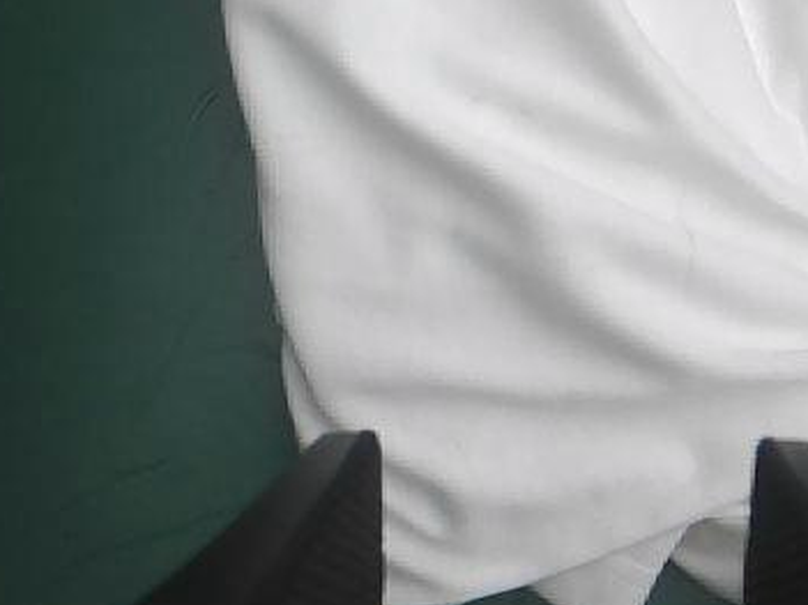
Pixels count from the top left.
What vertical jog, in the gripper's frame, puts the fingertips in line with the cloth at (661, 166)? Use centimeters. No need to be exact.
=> Down 2 centimeters
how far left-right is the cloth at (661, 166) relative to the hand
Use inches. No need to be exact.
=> Right 1 inch
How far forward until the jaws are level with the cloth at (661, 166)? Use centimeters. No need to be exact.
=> 19 centimeters
